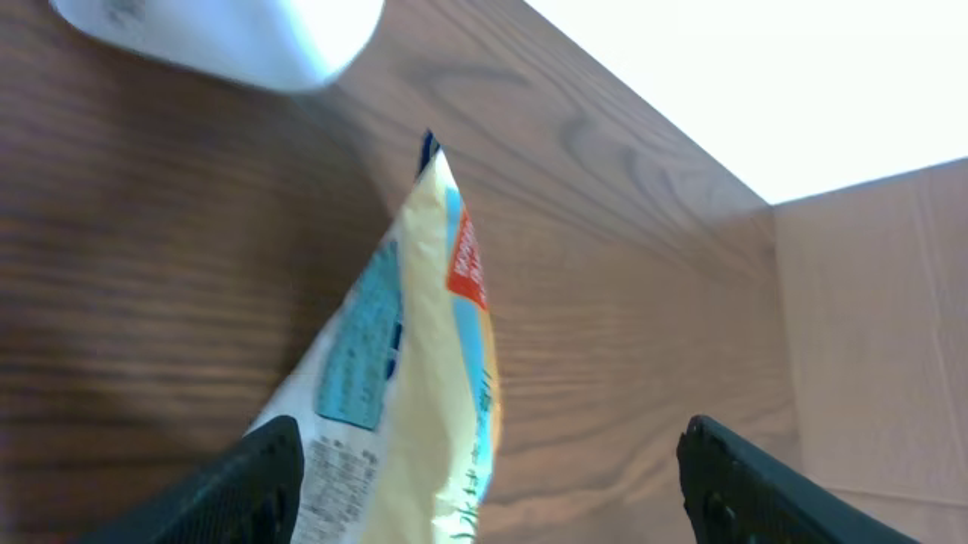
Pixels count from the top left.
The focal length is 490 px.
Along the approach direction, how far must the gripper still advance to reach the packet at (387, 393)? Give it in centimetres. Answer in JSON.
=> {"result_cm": 3.7}
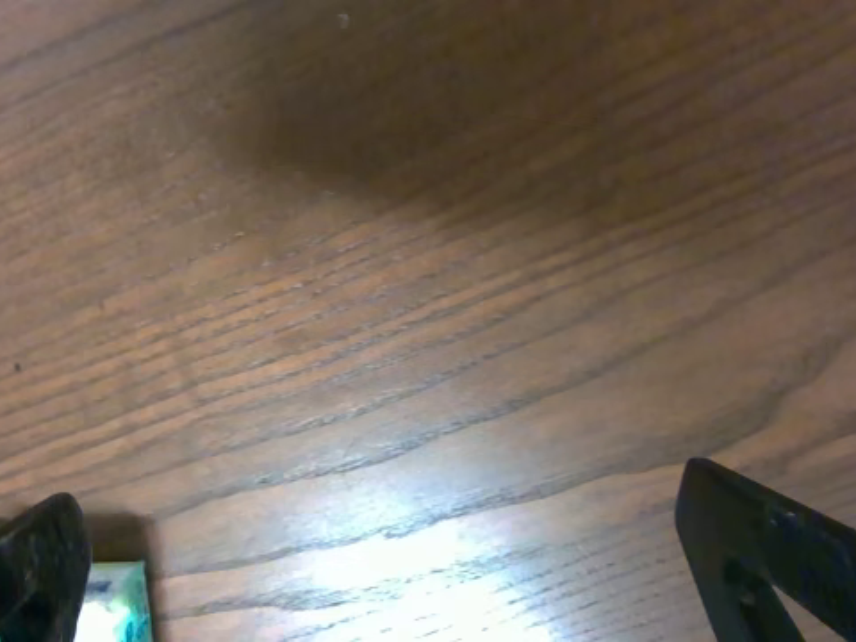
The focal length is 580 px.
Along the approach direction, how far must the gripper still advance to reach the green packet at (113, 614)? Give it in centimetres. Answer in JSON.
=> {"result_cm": 5.2}
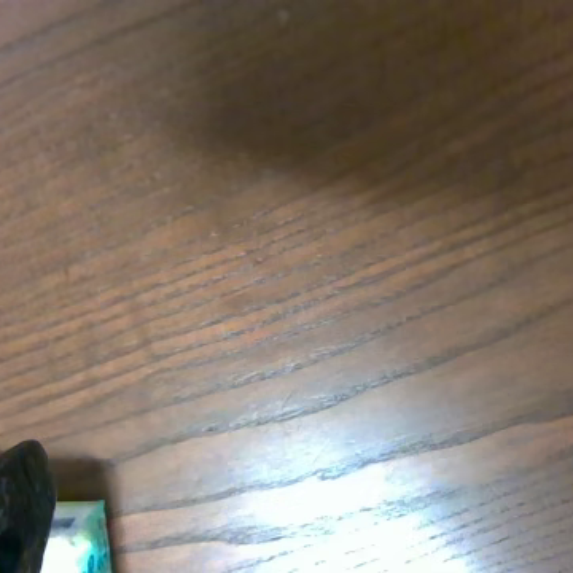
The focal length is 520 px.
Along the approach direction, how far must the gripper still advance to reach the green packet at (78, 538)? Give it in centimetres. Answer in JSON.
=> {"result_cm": 5.3}
